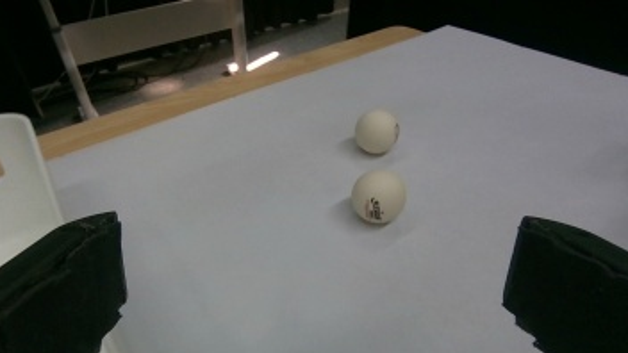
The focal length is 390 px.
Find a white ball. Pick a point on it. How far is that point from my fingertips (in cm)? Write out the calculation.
Where the fingertips would meet: at (311, 239), depth ≈ 11.4 cm
White ball: at (379, 191), depth ≈ 27.6 cm
Forward = object depth − fingertip depth = 27.6 − 11.4 = 16.2 cm
Right of the fingertips ≈ 6.2 cm
Down from the fingertips ≈ -2.4 cm
Total distance = √(forward² + right² + down²) = √(16.2² + 6.2² + (-2.4)²) = 17.5 cm
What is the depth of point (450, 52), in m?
0.55
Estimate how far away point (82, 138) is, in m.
0.45
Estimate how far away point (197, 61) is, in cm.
222.9
